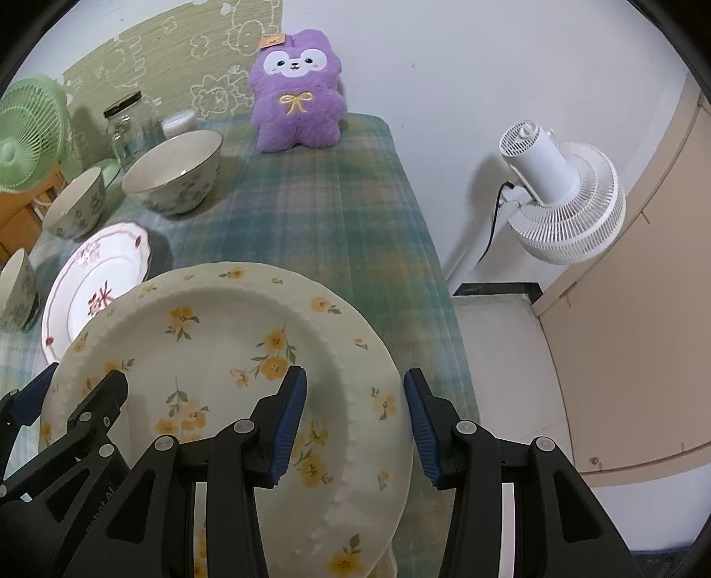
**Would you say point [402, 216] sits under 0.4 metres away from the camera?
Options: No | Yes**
Yes

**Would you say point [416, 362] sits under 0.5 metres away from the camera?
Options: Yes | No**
Yes

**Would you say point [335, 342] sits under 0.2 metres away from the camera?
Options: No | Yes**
Yes

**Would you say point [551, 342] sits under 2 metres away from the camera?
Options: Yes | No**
Yes

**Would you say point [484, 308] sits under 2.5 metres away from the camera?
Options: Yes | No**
Yes

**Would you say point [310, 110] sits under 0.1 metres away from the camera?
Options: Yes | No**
No

